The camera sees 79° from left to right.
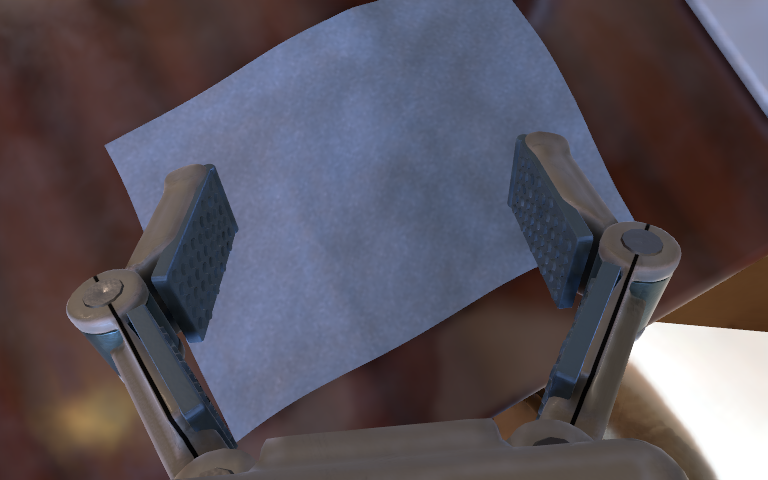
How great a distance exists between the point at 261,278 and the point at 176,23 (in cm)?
14.2

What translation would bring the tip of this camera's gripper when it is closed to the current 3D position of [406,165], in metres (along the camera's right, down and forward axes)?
(0.015, -0.023, 0.097)

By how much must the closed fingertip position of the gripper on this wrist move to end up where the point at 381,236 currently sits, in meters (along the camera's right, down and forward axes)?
(0.003, 0.012, 0.093)

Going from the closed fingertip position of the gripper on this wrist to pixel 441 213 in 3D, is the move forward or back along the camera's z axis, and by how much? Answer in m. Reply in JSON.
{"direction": "forward", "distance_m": 0.094}

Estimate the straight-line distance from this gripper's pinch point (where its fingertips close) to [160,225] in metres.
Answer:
0.056

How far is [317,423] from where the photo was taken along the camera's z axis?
21.9 centimetres

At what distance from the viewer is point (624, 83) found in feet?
0.779

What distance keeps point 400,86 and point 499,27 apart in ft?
0.197

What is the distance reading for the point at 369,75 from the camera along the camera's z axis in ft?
0.782

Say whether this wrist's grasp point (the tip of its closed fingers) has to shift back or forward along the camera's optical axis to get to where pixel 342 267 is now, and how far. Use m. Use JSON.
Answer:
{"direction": "forward", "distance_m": 0.091}

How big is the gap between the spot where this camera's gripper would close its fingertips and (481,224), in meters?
0.106

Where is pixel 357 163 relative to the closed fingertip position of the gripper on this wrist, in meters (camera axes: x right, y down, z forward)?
(-0.009, -0.024, 0.097)

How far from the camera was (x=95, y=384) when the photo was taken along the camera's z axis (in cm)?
22.2

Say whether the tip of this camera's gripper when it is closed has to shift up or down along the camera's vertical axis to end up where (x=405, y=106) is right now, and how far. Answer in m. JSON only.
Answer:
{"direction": "up", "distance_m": 0.054}

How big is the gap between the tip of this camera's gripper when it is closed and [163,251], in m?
0.057

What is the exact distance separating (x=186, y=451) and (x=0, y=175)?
0.235 meters

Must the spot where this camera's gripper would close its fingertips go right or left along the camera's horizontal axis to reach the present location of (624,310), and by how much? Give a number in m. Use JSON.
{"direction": "right", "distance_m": 0.051}

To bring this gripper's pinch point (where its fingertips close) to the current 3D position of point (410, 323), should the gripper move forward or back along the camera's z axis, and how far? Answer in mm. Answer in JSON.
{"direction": "forward", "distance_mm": 87}

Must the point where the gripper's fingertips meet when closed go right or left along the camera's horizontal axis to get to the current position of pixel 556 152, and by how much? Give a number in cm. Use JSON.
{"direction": "right", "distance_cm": 4.9}

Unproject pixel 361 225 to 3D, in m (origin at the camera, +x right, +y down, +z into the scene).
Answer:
(-0.011, -0.007, 0.229)
